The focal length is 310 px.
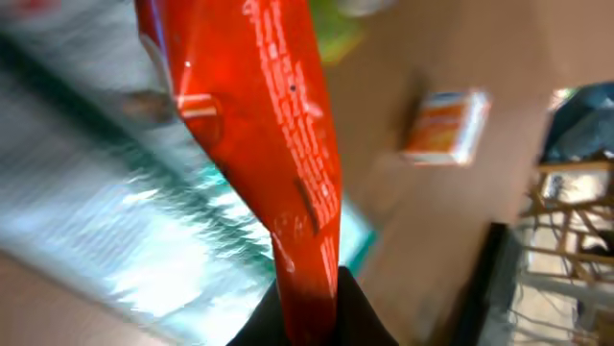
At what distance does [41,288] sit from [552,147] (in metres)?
1.797

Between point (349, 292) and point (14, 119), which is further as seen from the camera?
point (14, 119)

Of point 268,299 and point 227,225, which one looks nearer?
point 268,299

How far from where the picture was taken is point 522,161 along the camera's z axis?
0.453m

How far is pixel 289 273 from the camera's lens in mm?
62

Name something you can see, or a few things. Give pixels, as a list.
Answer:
- red packet [270,115]

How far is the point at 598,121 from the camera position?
1.259 metres

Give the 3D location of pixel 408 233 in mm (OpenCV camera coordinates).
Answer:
(95, 57, 300)

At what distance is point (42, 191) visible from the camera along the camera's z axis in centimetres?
13.7

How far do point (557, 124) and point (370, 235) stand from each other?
1.595 metres

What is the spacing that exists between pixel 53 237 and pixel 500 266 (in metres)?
0.420

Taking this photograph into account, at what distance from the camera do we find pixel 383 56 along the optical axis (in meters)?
0.279

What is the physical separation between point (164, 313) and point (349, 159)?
0.167 metres

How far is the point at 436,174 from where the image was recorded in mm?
328

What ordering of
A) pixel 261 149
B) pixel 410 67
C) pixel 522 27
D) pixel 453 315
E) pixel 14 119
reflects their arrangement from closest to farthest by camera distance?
pixel 261 149, pixel 14 119, pixel 410 67, pixel 453 315, pixel 522 27

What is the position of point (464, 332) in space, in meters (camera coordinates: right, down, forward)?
(0.173, 0.176, 0.343)

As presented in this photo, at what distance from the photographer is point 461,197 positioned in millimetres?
355

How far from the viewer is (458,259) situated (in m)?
0.351
